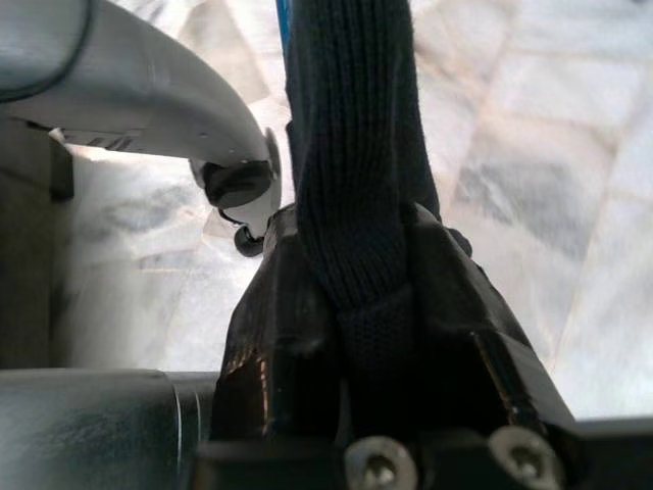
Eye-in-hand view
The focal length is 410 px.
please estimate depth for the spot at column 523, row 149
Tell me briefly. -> In this image, the depth of the spot at column 523, row 149 is roughly 79.3 centimeters.
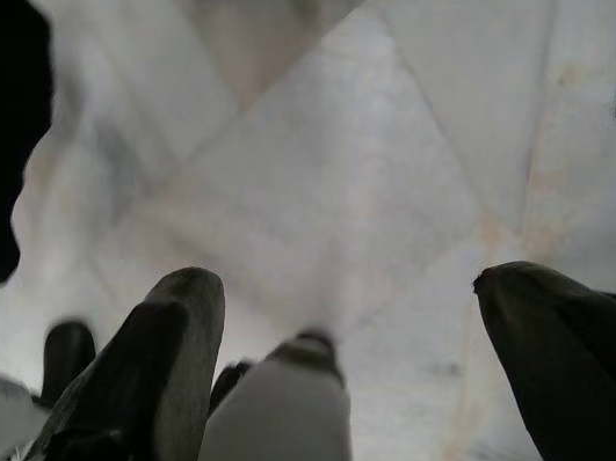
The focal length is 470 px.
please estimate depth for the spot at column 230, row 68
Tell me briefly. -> In this image, the depth of the spot at column 230, row 68 is roughly 62.5 centimeters.
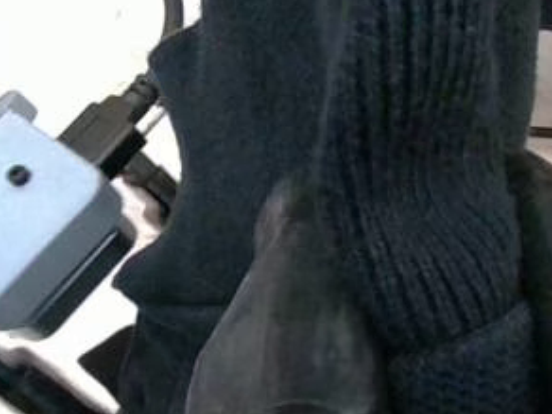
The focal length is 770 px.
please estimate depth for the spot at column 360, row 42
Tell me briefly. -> In this image, the depth of the spot at column 360, row 42 is roughly 6.0 centimeters.
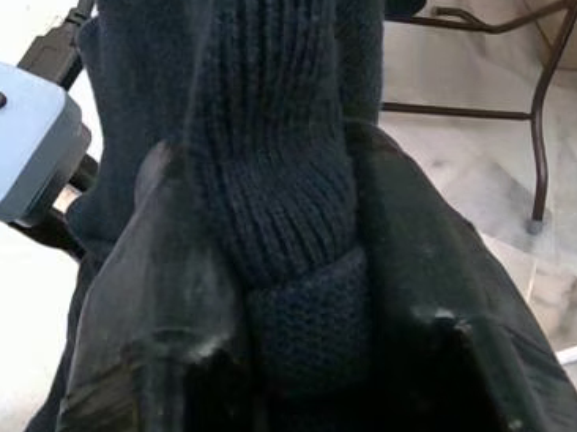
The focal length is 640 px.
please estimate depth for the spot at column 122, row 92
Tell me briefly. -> In this image, the depth of the spot at column 122, row 92 is roughly 12.7 centimeters.
